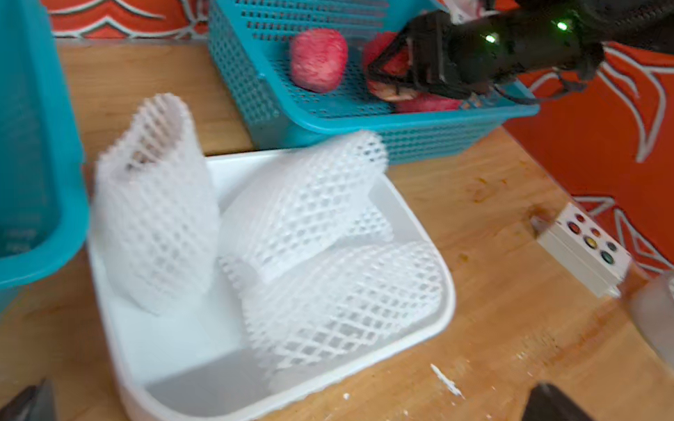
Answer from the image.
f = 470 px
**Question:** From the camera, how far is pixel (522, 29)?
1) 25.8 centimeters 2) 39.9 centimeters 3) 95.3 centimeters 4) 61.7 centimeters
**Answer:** 2

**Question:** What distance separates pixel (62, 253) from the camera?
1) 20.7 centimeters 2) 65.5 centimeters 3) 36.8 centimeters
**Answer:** 1

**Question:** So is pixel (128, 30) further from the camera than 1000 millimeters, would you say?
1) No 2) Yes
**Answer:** 1

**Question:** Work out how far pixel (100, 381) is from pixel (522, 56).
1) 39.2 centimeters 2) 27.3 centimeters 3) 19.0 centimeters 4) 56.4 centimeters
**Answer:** 1

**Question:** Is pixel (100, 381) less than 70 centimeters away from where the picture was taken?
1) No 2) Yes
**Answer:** 2

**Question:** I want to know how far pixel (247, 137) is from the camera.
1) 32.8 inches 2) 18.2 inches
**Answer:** 2

